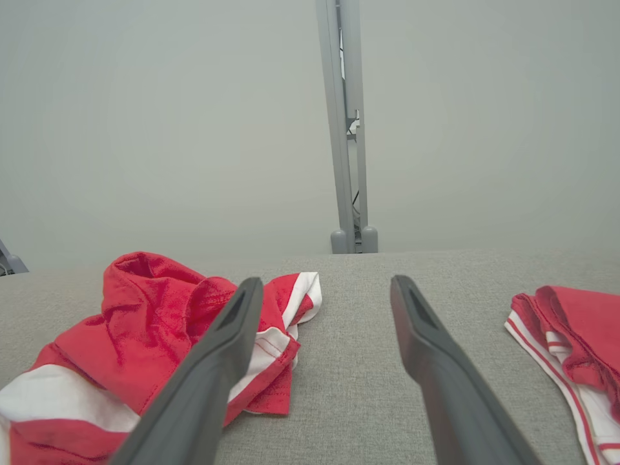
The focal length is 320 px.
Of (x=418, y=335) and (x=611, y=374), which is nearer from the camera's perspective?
(x=418, y=335)

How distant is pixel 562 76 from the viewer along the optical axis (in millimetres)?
568

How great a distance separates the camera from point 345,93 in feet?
2.115

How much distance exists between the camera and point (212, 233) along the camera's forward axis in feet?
2.673

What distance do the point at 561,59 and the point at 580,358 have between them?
59.8 cm

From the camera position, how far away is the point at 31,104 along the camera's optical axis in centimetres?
71.2

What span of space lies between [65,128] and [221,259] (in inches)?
18.13

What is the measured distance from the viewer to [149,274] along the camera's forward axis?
23.5 cm

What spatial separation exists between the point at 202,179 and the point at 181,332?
609 mm

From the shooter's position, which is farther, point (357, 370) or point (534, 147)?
point (534, 147)

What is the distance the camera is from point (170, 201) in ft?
2.588

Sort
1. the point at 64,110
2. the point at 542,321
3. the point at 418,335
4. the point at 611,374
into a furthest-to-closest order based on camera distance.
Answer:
the point at 64,110, the point at 542,321, the point at 611,374, the point at 418,335

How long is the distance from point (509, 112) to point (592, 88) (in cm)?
15.1

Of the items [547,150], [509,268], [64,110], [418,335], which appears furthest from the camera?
[64,110]

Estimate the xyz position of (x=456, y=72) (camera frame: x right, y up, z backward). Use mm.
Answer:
(276, 302, -593)

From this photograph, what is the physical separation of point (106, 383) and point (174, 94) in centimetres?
63.8

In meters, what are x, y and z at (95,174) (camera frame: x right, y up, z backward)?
(-0.513, 0.138, -0.779)

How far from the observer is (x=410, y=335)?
83 millimetres

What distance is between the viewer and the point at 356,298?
338mm

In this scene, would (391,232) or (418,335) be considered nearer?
(418,335)

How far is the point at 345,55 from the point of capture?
61.0 cm

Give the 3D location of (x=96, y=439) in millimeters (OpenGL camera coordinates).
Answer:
(-116, -112, -173)
